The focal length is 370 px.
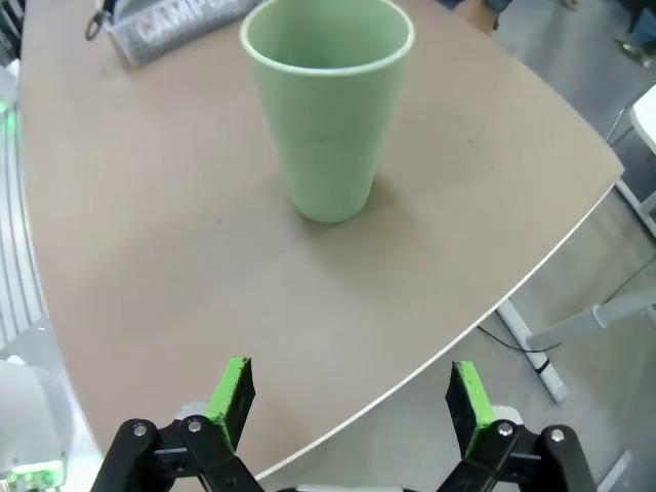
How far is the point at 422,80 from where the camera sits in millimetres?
328

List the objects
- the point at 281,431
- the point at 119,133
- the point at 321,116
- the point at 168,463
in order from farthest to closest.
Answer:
1. the point at 119,133
2. the point at 281,431
3. the point at 321,116
4. the point at 168,463

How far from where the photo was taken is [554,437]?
76 millimetres

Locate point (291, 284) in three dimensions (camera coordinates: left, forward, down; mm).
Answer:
(22, 273, 20)

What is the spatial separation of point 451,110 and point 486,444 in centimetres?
30.0

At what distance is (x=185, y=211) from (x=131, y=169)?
100mm

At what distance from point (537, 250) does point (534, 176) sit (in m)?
0.067

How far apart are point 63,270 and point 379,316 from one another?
0.308m

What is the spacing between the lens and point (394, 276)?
0.847ft

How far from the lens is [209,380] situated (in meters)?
0.256

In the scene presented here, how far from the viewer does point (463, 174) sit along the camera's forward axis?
0.922 ft

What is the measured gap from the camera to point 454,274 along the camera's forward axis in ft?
0.826

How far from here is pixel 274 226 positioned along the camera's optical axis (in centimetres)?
29.0

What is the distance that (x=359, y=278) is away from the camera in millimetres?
267

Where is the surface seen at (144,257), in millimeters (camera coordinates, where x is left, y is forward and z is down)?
(157, 305, 0)

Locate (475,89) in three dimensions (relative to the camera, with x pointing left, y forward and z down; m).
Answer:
(-0.148, 0.316, -0.162)

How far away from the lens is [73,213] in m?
0.344

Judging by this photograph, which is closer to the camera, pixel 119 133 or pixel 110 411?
pixel 110 411

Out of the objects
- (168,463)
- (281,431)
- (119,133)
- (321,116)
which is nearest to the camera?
(168,463)

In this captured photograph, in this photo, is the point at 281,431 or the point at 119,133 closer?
the point at 281,431

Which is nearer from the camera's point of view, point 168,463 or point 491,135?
point 168,463

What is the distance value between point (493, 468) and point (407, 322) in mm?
175

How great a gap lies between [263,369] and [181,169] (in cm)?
20.0
